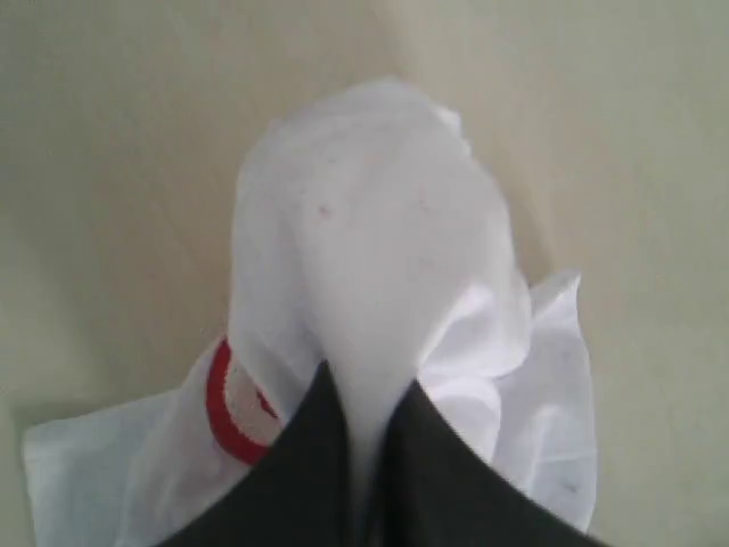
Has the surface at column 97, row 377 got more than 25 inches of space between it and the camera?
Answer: Nope.
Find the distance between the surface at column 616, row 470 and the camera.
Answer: 14.3 inches.
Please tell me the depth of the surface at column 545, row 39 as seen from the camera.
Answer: 15.3 inches.
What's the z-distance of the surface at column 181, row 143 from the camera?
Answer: 13.2 inches.
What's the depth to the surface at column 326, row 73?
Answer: 13.9 inches.
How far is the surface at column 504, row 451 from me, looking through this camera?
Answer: 13.3 inches.
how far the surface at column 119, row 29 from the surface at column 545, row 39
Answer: 10.8 inches.
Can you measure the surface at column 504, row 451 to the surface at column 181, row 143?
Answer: 10.5 inches.
